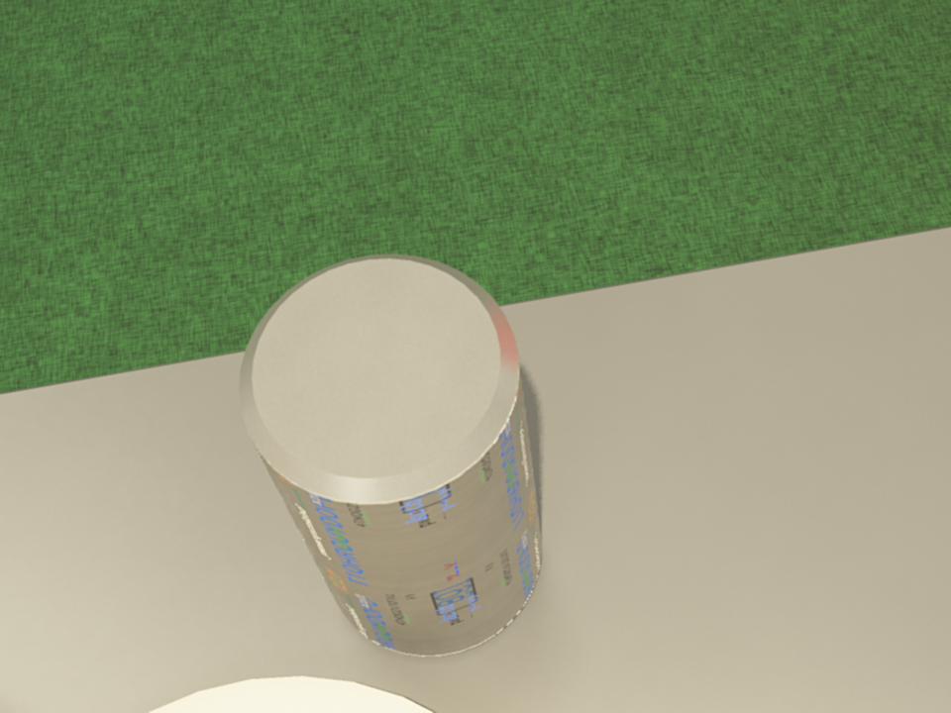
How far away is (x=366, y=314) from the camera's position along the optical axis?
330 mm

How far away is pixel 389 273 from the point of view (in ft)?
1.098

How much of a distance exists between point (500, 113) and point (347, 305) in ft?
3.428

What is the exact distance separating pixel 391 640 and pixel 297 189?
3.174 ft

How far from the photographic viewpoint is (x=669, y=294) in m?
0.467

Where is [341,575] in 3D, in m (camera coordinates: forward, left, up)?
(0.365, 0.035, -0.057)

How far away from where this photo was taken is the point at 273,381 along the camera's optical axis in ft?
1.060

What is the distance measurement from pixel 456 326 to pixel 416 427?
1.08 inches

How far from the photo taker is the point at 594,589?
41.9 centimetres

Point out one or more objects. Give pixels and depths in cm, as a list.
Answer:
- can (400,448): 31.2 cm

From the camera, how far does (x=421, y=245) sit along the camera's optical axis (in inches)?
50.55

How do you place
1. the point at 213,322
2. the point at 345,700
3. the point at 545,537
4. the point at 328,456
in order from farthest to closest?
the point at 213,322, the point at 545,537, the point at 345,700, the point at 328,456

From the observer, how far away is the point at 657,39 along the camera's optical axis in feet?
4.525

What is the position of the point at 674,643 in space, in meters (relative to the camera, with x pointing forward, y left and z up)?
(0.409, -0.058, -0.084)

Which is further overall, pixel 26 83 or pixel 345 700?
pixel 26 83

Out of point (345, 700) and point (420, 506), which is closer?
point (420, 506)

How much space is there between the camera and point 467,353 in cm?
32.2

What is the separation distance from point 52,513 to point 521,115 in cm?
96.0
